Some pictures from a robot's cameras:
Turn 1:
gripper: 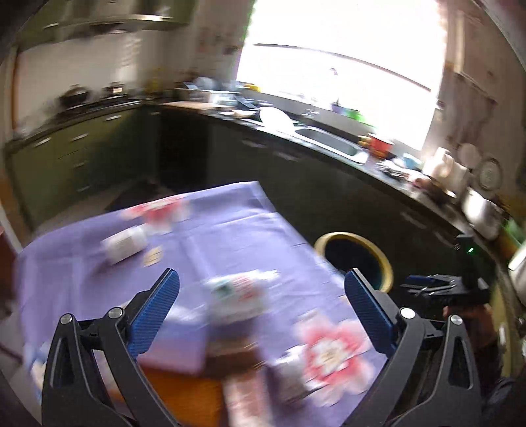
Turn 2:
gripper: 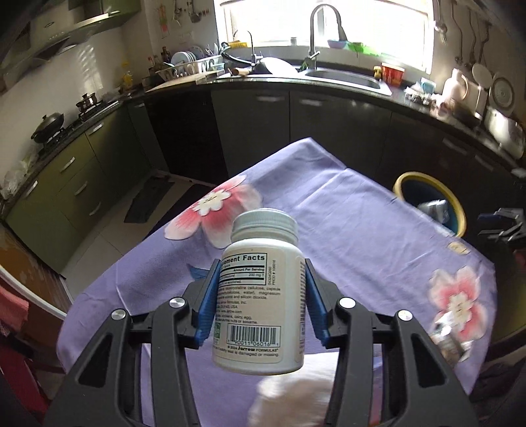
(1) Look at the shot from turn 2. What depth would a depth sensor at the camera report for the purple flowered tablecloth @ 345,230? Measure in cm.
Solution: 28.8 cm
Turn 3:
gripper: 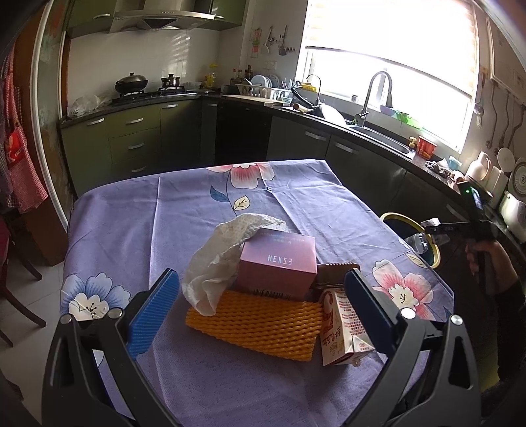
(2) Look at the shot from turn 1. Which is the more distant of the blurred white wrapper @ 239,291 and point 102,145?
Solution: point 102,145
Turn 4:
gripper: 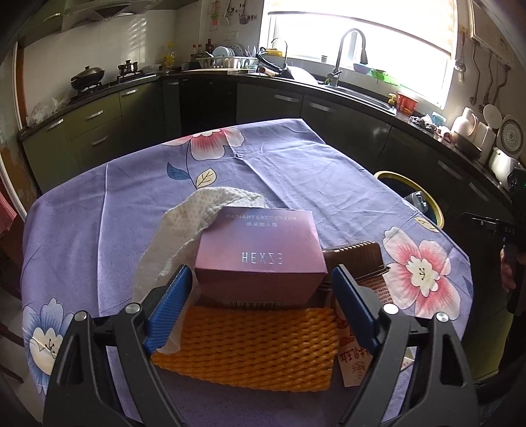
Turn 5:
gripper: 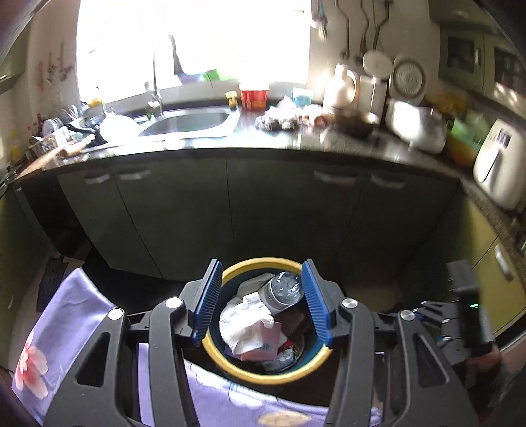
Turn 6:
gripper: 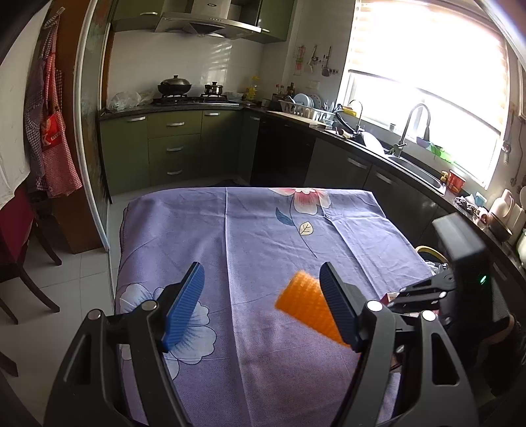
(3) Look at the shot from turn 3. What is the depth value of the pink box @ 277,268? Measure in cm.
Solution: 18.8 cm
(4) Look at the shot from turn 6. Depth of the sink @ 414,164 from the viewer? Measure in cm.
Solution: 105.8 cm
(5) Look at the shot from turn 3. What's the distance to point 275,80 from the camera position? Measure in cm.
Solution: 151.9 cm
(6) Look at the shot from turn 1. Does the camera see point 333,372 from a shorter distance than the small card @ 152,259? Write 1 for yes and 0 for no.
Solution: 1
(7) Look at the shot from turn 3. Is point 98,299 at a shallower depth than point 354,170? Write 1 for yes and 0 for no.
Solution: 1
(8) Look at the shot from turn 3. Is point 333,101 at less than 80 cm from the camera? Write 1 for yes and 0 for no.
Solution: 0
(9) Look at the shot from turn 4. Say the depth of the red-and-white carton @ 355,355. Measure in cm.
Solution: 11.0 cm
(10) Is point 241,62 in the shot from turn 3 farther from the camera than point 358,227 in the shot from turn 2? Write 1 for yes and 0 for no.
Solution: 1
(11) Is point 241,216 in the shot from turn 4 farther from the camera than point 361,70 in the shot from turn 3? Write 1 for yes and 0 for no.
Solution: 0
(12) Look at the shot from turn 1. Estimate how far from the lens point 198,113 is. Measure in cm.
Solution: 102.2 cm
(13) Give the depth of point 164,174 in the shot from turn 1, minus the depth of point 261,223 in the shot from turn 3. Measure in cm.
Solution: 130.8 cm
